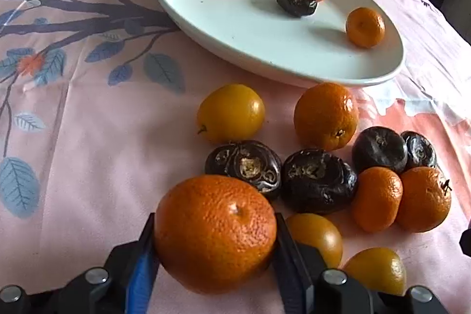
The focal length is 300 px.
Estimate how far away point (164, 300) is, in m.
0.129
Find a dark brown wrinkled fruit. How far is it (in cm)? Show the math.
Location: (248, 160)
Endpoints: (213, 150), (279, 176)
Size in the image = sqrt((279 - 213)**2 + (176 - 150)**2) = 71 px
True size ~ 3.9 cm
Distance = focal length * true size / size in the image = 300 * 3.9 / 71 = 16.5 cm
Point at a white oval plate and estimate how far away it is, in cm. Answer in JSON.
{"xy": [240, 24], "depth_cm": 25.5}
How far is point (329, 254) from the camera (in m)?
0.127
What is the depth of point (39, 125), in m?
0.172
